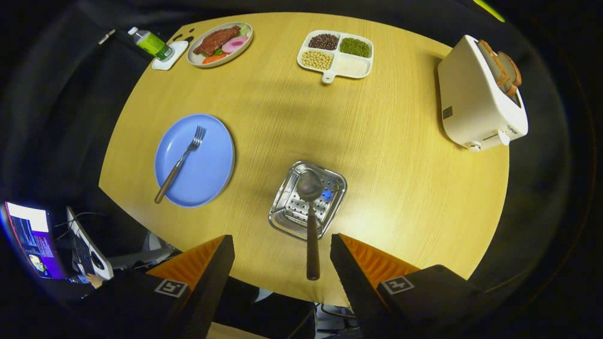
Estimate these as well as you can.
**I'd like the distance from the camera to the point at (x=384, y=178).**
approx. 312 millimeters

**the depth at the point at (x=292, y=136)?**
approx. 342 millimeters

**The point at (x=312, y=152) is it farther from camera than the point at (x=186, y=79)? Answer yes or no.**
no

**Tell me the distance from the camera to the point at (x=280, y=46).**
approx. 384 millimeters

